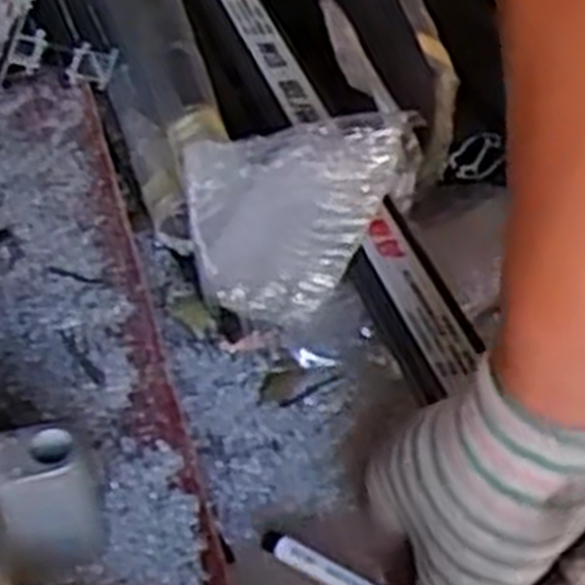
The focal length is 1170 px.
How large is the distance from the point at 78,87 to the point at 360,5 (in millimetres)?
192

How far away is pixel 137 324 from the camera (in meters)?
0.571

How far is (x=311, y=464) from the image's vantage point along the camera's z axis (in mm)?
557

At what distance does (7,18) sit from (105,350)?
248 millimetres

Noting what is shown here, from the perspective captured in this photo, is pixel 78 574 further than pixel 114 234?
No

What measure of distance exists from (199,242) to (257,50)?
0.178 meters

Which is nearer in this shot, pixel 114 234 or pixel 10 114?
pixel 114 234

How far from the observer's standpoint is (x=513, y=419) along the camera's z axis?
386mm

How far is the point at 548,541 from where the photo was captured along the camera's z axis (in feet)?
1.288

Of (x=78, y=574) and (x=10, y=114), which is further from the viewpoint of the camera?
(x=10, y=114)

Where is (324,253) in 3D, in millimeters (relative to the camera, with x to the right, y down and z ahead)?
(15, -18, 547)

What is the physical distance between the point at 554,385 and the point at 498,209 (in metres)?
0.261

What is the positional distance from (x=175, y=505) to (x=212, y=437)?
76 mm

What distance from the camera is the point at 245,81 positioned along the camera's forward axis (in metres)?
0.681

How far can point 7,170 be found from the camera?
65.5 cm

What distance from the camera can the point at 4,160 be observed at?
0.661m

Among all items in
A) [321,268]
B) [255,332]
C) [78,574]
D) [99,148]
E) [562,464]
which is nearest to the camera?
[562,464]

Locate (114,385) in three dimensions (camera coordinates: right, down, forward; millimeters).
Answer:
(-83, 43, 543)

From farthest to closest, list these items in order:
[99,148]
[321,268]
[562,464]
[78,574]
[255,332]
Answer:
1. [99,148]
2. [255,332]
3. [321,268]
4. [78,574]
5. [562,464]

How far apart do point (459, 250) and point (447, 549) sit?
0.236m

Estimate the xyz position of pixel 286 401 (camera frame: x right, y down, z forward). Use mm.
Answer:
(-3, 54, 583)

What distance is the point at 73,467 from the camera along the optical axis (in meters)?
0.428

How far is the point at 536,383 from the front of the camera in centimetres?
38.9
